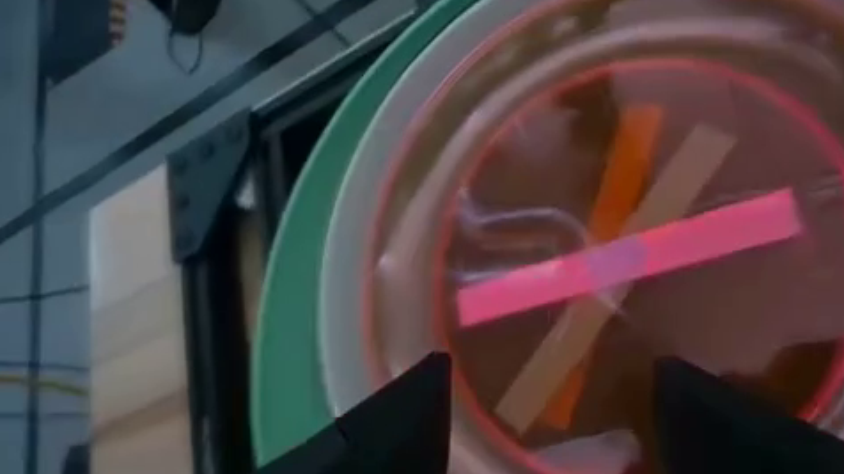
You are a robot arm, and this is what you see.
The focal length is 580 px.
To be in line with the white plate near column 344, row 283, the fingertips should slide 6.6 centimeters to the left.
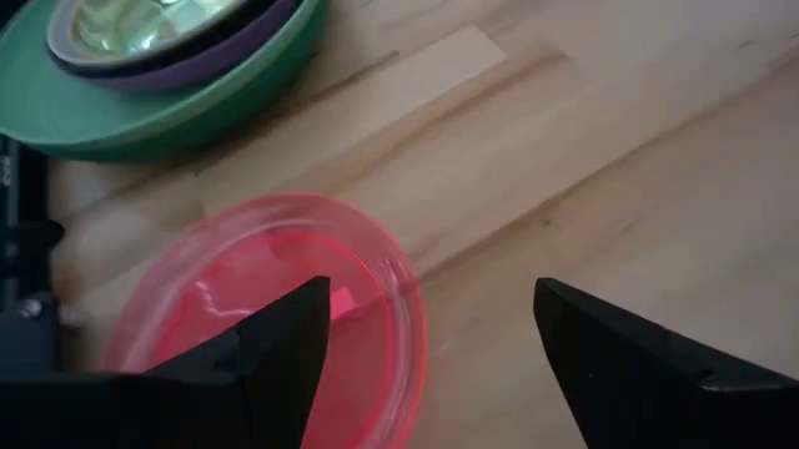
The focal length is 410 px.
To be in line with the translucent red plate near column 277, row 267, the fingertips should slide 7.7 centimeters to the left.
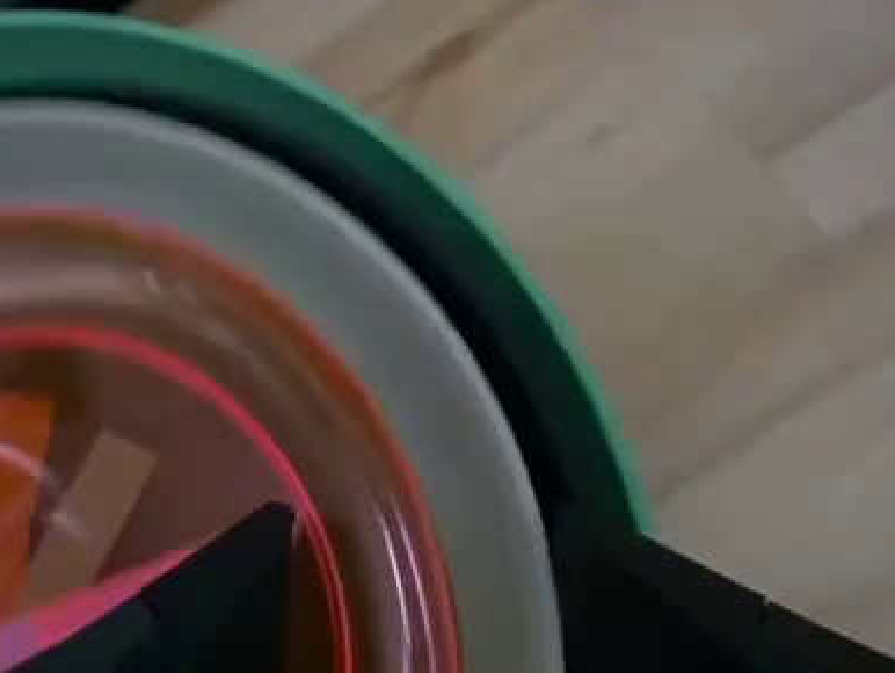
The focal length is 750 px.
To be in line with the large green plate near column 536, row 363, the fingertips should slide 1.8 centimeters to the right.
